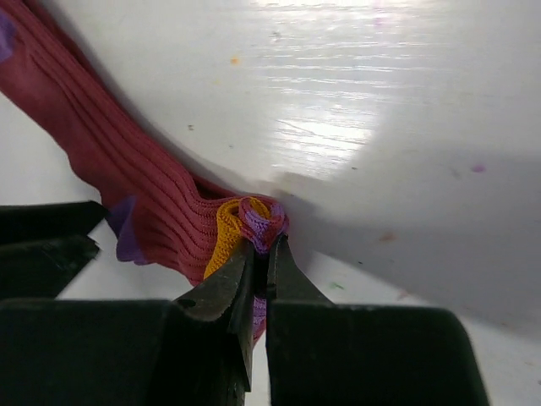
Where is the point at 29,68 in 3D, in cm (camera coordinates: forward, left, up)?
(20.5, 15.5, 8.3)

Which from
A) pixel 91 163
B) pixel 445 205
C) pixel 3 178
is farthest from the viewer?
pixel 3 178

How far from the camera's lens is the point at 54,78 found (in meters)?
0.197

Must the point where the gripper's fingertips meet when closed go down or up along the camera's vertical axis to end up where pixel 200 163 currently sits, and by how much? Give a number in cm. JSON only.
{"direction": "up", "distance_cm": 3.8}

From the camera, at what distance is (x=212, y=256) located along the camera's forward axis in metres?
0.160

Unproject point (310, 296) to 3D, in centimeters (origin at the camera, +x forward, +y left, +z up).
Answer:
(8.0, -0.8, -2.3)

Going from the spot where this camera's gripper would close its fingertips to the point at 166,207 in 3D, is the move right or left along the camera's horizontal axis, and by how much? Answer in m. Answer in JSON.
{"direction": "left", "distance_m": 0.056}

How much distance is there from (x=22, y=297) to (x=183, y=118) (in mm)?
114

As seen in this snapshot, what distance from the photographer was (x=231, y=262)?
10.7 centimetres

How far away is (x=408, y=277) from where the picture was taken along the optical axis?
0.433 feet

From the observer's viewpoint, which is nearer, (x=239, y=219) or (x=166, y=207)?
(x=239, y=219)

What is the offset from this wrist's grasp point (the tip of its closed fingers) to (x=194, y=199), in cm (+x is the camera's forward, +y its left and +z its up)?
(1.9, 3.6, 2.0)

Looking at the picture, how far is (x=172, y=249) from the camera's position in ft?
0.637

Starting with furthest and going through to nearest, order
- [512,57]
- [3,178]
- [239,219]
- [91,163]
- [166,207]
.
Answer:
[3,178] → [91,163] → [166,207] → [239,219] → [512,57]

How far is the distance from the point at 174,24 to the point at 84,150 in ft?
0.351

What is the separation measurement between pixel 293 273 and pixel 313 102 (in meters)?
0.063

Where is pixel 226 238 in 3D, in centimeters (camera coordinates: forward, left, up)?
(14.8, 2.2, -1.6)

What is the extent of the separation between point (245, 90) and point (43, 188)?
0.833 ft

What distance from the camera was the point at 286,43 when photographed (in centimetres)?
11.8

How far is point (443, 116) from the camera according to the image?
0.333 ft

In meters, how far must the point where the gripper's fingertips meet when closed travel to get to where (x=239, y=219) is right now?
0.016

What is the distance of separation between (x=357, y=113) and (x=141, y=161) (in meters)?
0.124

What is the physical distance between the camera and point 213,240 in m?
0.169

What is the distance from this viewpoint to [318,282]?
160 millimetres

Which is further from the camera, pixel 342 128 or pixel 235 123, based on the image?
pixel 235 123

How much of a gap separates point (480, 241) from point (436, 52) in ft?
0.207

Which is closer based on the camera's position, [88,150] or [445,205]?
[445,205]
